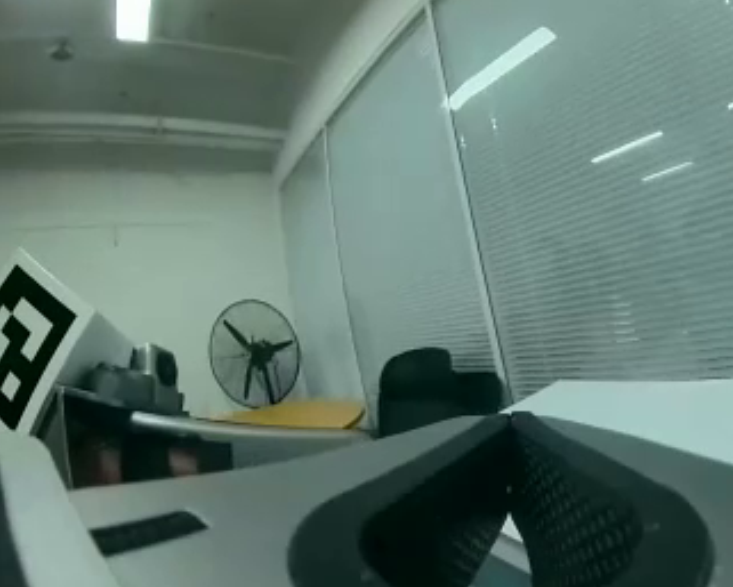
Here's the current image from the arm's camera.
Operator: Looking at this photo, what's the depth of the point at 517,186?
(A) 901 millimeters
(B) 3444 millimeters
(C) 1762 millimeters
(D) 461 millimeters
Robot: (A) 901 millimeters
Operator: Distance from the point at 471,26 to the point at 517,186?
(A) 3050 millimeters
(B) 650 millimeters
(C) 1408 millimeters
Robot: (B) 650 millimeters
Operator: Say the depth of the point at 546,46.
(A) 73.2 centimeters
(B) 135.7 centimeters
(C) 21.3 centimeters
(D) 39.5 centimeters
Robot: (A) 73.2 centimeters
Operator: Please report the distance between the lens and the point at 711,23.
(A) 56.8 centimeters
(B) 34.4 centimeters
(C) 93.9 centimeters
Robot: (B) 34.4 centimeters
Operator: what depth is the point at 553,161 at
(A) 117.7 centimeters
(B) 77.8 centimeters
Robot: (B) 77.8 centimeters
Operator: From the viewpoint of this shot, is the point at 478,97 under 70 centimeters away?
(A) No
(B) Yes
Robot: (A) No
